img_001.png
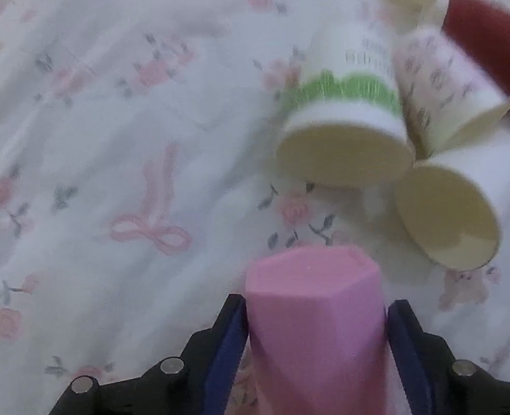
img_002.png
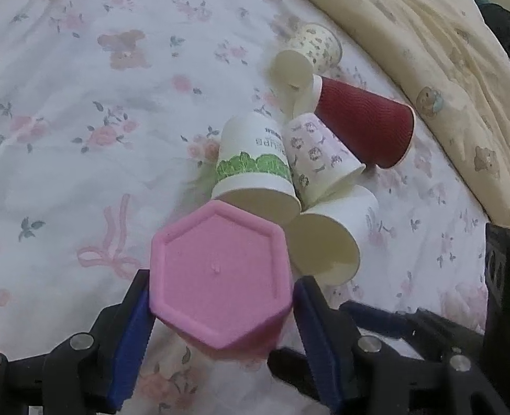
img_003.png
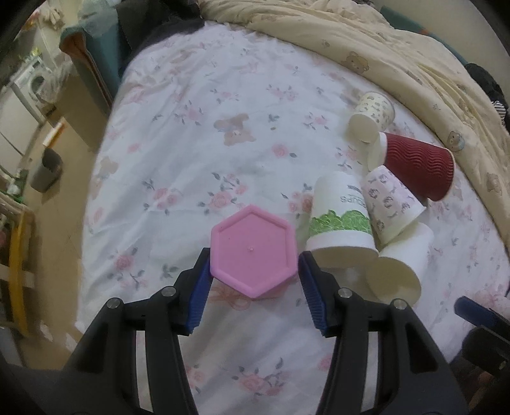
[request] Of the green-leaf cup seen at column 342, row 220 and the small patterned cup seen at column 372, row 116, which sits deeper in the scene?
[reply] small patterned cup
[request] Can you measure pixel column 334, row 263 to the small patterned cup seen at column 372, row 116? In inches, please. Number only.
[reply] 8.3
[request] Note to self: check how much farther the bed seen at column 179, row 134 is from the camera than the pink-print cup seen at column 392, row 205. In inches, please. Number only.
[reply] 3.2
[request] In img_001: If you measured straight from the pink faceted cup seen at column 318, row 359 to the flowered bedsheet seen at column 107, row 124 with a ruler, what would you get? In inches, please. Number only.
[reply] 7.1
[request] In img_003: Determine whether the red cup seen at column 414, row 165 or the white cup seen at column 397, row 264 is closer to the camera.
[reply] white cup
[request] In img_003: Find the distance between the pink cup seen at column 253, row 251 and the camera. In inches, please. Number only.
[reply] 4.0
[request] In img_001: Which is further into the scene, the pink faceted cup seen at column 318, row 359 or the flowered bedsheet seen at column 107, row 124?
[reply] flowered bedsheet
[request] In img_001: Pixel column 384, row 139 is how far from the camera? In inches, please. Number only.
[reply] 5.3
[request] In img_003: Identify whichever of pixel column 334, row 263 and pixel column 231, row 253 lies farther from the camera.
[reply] pixel column 334, row 263
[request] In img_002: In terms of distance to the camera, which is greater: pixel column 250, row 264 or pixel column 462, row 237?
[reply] pixel column 462, row 237
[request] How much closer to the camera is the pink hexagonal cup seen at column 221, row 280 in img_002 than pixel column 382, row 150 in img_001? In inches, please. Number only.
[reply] 1.7
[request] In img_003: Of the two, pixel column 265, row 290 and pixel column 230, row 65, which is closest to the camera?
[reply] pixel column 265, row 290
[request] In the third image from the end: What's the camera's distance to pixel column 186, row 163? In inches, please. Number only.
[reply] 7.4
